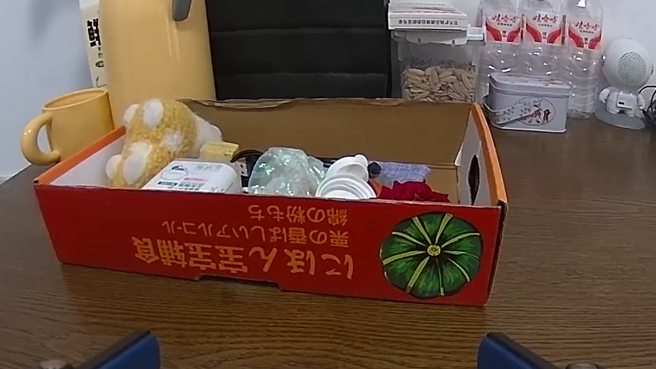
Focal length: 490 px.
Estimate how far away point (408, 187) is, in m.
0.302
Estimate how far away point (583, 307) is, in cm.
28.1
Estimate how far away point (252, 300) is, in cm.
31.1
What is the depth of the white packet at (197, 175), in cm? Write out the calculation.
Physical size ≈ 6.3 cm
Edge pixels: (156, 174), (239, 178)
Size in pixels = sqrt((239 - 156)^2 + (178 - 174)^2) = 83 px
Depth = focal length * physical size / size in pixels = 490 * 6.3 / 83 = 37.2 cm
